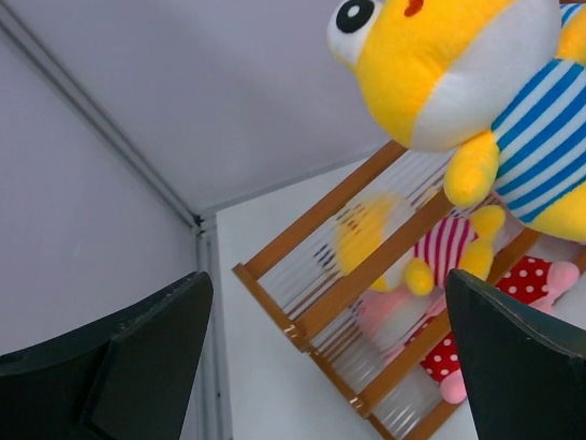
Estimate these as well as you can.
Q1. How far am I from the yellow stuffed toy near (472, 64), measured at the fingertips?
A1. Roughly 14 cm.

